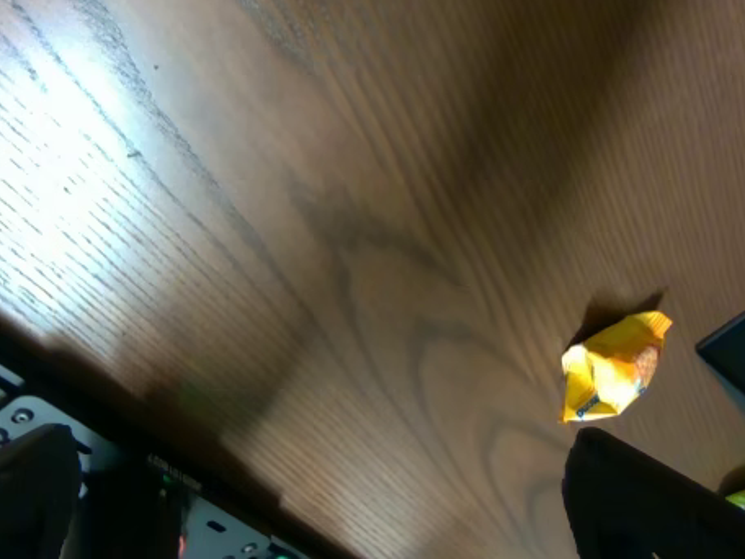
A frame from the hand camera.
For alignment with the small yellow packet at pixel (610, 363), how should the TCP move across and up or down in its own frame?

0.181 m right; 0.125 m down

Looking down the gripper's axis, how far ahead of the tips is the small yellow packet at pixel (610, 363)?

0.196 m

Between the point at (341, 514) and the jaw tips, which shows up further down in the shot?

the point at (341, 514)

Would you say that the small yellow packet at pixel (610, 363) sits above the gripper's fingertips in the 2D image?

yes

